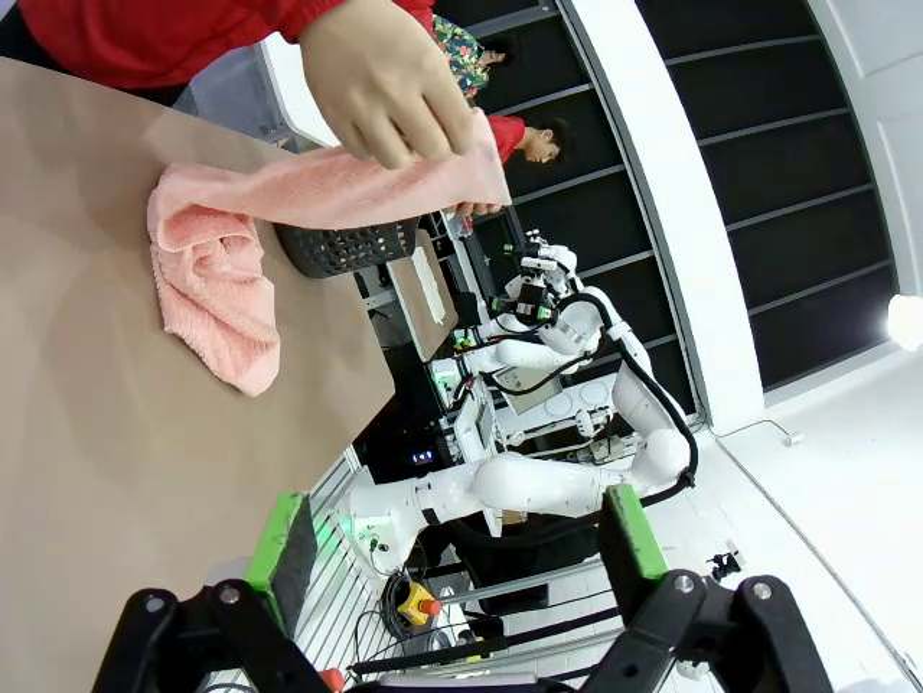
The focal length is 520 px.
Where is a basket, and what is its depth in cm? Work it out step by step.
Pixel: (319, 253)
Edges: (285, 251), (413, 246)
Size in the image = sqrt((413 - 285)^2 + (251 - 246)^2) = 128 px
Real size: about 23.1 cm
Distance from the camera = focal length * real size / size in the image = 520 * 23.1 / 128 = 93.8 cm
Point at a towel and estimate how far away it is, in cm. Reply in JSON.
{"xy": [212, 288], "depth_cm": 55.5}
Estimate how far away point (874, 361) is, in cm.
348.4
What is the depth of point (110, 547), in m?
0.349
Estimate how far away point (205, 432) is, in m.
0.534
